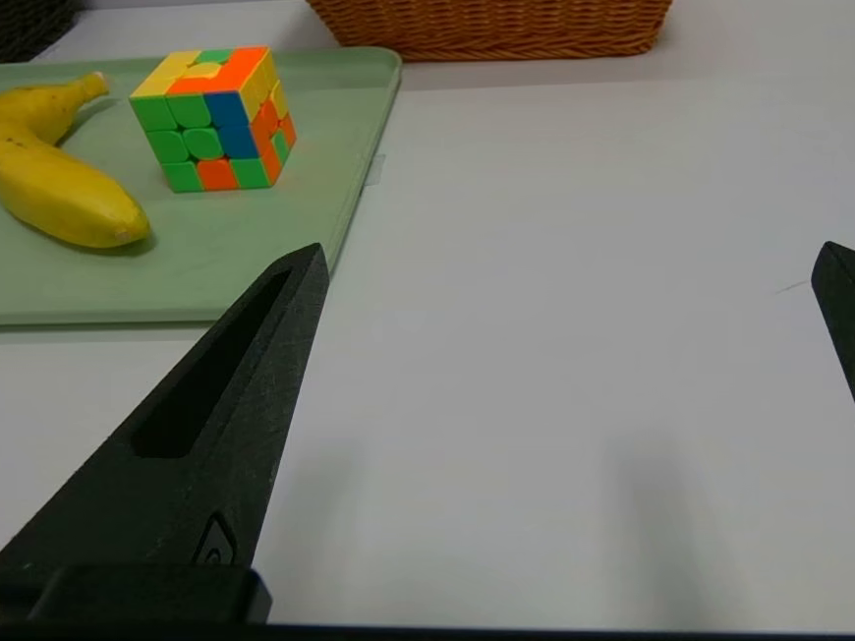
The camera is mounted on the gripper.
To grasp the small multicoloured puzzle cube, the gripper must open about 2.9 inches.
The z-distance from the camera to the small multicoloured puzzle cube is 11.9 inches.
